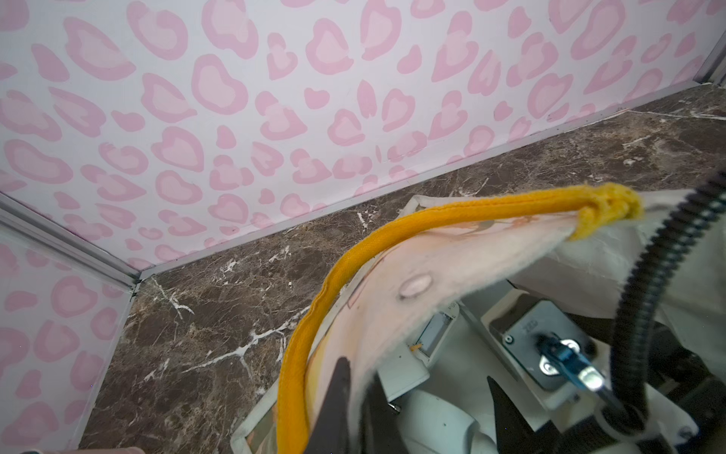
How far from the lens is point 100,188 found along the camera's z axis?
42.3 centimetres

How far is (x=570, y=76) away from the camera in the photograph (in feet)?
1.395

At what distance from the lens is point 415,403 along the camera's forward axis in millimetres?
229

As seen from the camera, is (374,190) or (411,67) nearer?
(411,67)

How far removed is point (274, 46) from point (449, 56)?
24.8 cm

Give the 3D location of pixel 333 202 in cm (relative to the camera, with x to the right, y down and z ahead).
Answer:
(-4.5, -4.6, 52.6)

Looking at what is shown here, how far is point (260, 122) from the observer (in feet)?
1.290

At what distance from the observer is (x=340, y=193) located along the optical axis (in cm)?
51.8

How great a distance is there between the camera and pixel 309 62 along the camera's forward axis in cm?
34.9

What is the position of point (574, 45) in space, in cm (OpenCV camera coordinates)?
(33.9, -26.1, 39.1)

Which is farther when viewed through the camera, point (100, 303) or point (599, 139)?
point (100, 303)

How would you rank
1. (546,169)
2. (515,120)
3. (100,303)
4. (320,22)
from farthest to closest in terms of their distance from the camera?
(100,303) → (515,120) → (546,169) → (320,22)

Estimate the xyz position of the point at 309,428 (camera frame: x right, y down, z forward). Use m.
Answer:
(-0.016, 0.067, 0.090)

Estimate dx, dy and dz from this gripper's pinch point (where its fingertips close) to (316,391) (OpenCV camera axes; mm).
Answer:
(-15, 9, 2)

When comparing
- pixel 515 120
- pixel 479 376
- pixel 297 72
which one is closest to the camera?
pixel 479 376

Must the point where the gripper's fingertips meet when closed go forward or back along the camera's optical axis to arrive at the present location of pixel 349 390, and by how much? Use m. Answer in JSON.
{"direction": "back", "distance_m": 0.022}

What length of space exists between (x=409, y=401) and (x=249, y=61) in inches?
16.39

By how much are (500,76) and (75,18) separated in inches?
21.92

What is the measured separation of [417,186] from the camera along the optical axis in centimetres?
47.5

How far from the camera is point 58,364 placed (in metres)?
0.434

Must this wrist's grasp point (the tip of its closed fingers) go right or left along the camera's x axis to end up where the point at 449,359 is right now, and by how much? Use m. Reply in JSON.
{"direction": "right", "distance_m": 0.113}

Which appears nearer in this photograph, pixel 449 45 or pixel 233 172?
pixel 449 45

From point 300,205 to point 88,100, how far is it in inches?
12.87

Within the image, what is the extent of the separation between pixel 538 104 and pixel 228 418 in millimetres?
674

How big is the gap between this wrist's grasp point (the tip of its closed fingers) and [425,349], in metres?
0.225

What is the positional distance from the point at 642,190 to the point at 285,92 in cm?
52.4

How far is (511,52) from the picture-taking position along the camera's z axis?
383 millimetres
